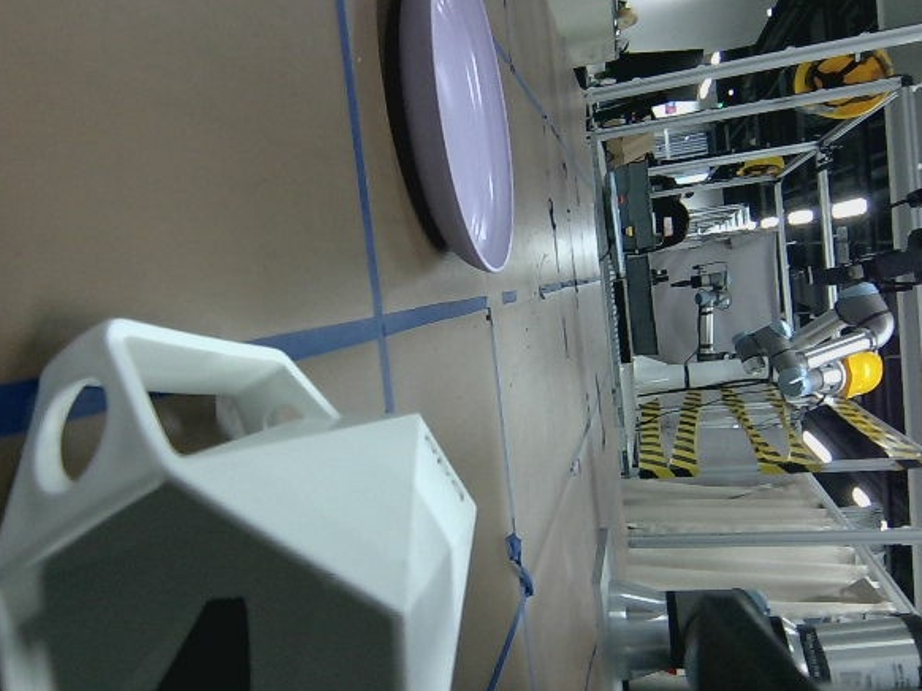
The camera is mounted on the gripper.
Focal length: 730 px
[INFO] end effector approach offset of the plate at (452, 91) (mm): 348
